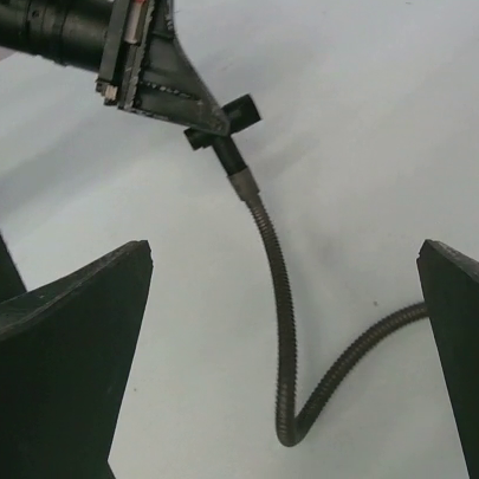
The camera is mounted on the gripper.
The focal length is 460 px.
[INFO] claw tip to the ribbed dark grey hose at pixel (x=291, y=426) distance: 9.5 inches
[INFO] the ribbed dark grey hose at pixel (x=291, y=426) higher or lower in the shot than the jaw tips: lower
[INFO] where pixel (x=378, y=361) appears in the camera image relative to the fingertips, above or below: below
